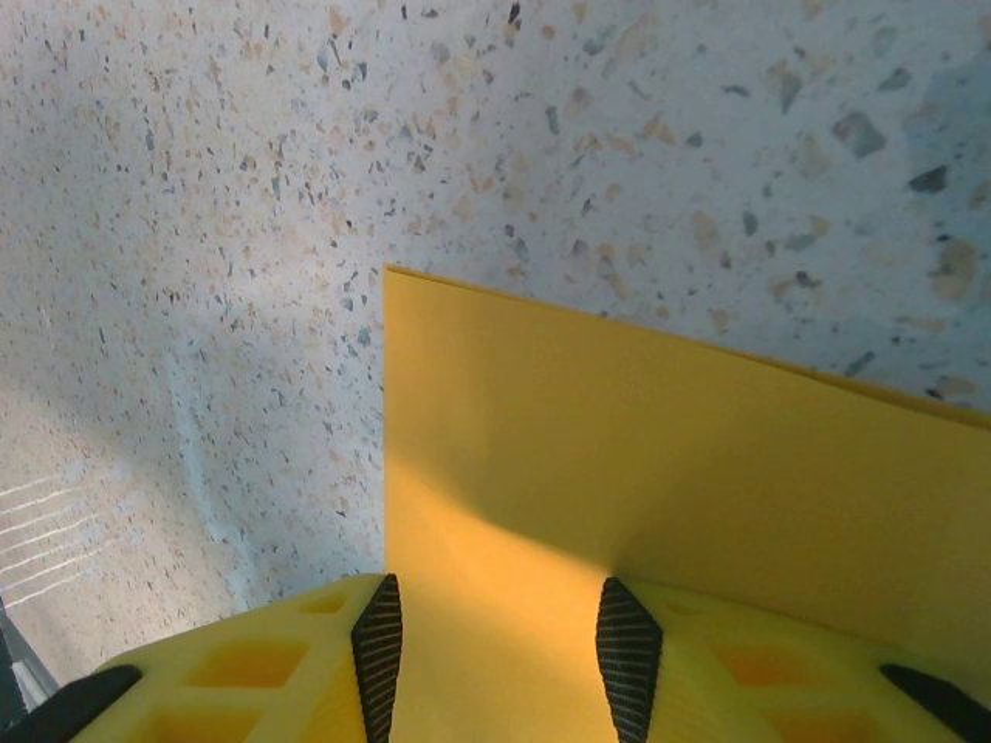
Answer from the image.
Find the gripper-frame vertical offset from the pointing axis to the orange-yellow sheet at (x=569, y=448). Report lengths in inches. Up: 0.9 in
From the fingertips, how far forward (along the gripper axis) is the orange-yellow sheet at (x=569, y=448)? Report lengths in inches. 0.3 in
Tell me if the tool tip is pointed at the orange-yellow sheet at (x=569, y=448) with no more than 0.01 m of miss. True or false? False
